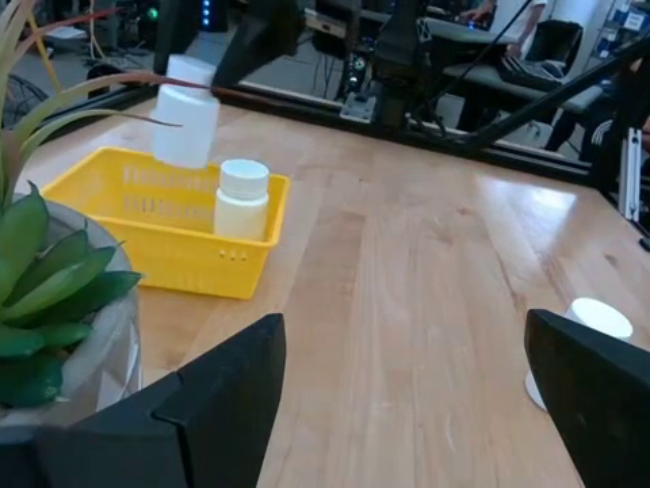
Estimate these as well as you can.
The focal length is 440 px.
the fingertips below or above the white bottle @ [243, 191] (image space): below
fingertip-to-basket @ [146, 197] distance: 0.32 m
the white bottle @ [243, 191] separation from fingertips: 0.24 m
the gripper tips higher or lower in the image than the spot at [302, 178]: lower
